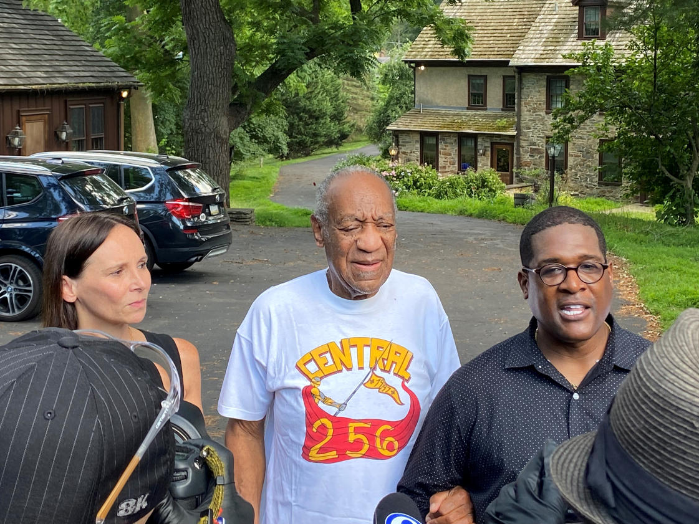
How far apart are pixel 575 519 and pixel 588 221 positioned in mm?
1192

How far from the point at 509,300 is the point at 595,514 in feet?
40.2

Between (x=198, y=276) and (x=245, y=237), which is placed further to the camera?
(x=245, y=237)

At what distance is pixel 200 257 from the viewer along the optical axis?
14626 millimetres

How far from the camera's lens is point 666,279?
14.5 metres

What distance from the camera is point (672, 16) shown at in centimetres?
1314

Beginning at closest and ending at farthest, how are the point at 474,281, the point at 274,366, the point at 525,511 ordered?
the point at 525,511, the point at 274,366, the point at 474,281

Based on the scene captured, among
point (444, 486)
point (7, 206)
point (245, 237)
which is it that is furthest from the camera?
point (245, 237)

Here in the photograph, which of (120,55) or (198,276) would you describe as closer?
(198,276)

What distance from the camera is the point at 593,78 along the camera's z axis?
25181mm

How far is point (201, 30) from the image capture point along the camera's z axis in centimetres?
2192

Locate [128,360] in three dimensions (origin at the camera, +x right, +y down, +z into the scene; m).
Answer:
(-0.49, 0.22, 2.05)

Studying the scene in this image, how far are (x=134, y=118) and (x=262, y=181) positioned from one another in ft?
36.8

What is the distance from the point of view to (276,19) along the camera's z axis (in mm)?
25935

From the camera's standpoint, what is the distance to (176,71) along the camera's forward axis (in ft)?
85.7

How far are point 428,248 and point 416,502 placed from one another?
17.3 meters

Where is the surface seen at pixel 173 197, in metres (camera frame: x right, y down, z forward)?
(-2.72, -0.99, 14.36)

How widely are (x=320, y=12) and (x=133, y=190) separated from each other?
13.6m

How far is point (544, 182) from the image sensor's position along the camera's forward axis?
3849 cm

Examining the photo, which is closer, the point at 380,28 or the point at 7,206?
the point at 7,206

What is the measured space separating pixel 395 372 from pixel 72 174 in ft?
32.0

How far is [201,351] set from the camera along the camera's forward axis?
10.3 meters

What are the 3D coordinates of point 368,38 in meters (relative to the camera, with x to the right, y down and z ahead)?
(0.47, -5.64, 23.42)
